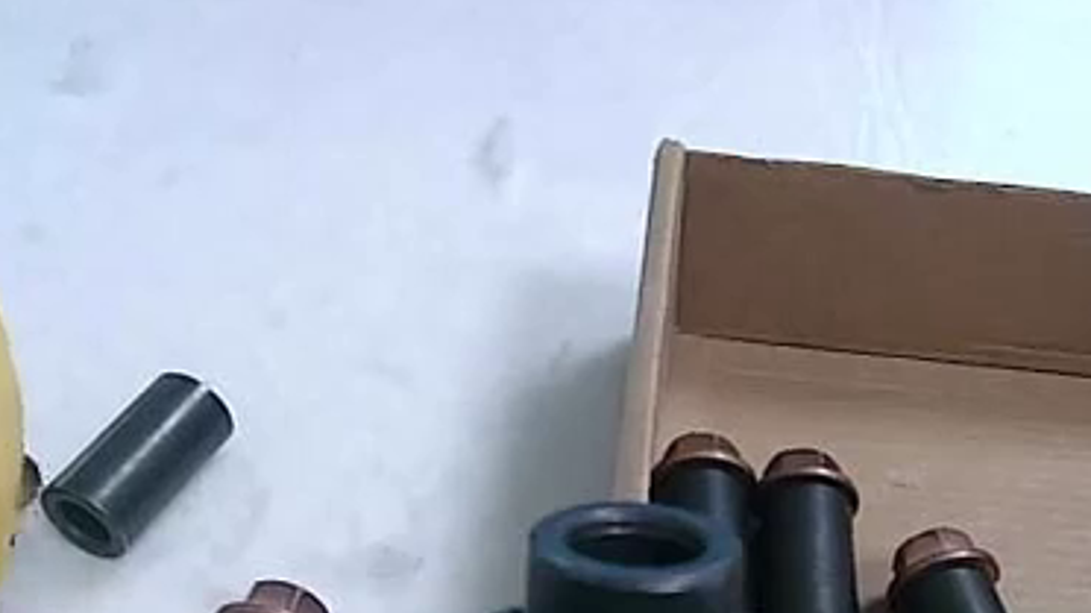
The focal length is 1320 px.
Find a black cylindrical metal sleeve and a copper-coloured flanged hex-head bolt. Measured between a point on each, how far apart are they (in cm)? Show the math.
Black cylindrical metal sleeve: pixel (124, 482), depth ≈ 26.5 cm
Copper-coloured flanged hex-head bolt: pixel (945, 593), depth ≈ 27.0 cm
Difference in the image plane ≈ 16.7 cm
Depth difference = 27.0 - 26.5 = 0.5 cm
Straight-line distance = √(difference in the image plane² + depth difference²) = √(16.7² + 0.5²) = 16.7 cm
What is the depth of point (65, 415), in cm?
30.0
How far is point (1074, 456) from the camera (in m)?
0.336
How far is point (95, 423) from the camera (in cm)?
29.9
